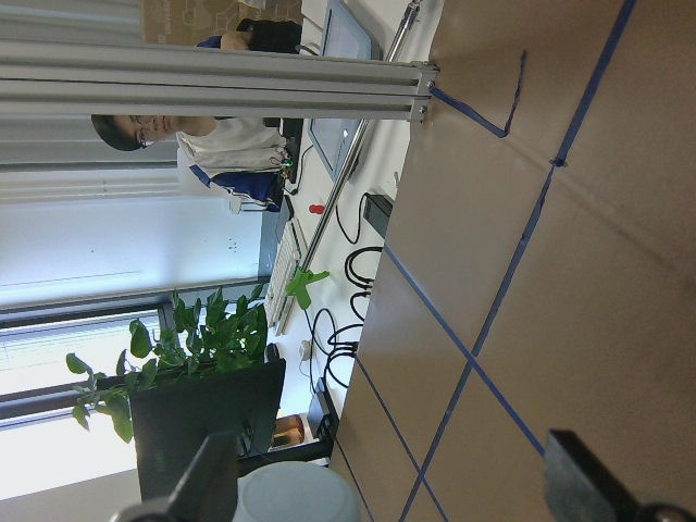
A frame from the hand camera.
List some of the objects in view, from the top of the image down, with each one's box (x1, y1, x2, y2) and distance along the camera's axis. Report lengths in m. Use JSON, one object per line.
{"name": "black computer monitor", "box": [308, 0, 381, 181], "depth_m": 0.910}
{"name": "black power adapter", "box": [363, 194, 394, 238], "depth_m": 0.867}
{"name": "white keyboard", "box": [264, 219, 307, 335], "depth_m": 1.320}
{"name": "green plastic toy", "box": [285, 269, 330, 310], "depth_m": 1.105}
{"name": "black computer monitor", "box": [130, 359, 286, 500], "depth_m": 1.050}
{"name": "white cylindrical object", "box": [233, 462, 359, 522], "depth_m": 0.220}

